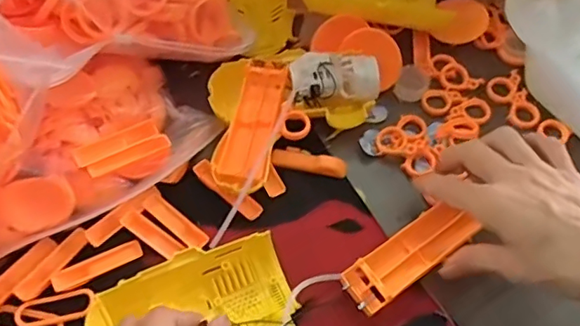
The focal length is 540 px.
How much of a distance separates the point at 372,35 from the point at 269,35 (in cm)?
10.4

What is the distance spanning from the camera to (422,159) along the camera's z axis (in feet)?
1.44

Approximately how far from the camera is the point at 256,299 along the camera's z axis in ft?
1.25

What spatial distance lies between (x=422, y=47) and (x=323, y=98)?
117 millimetres

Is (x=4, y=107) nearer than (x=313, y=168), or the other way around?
(x=4, y=107)

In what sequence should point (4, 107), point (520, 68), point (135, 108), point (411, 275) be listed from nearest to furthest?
point (4, 107) → point (411, 275) → point (135, 108) → point (520, 68)

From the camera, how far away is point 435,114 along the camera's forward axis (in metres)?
0.46

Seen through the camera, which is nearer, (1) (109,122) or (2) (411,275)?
(2) (411,275)

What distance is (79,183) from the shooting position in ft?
1.31

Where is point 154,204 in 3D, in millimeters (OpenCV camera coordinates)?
(-103, 32, 412)

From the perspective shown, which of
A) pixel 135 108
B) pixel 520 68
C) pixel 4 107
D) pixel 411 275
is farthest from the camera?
pixel 520 68

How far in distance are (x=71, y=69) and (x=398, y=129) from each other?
0.25 m

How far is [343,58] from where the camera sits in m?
0.45

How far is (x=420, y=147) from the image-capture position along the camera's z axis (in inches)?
16.90

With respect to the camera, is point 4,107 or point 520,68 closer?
point 4,107

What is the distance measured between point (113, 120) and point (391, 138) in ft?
0.72

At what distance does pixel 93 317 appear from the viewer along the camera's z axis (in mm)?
353

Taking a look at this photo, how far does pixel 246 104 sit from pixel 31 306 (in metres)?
0.21

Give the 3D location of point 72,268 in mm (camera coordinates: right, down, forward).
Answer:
(-155, 75, 389)

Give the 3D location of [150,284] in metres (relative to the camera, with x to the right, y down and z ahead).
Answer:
(-0.093, 0.081, 0.364)

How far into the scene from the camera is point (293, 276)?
0.39 metres

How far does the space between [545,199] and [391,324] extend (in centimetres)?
13.3

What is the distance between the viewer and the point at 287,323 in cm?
34.3
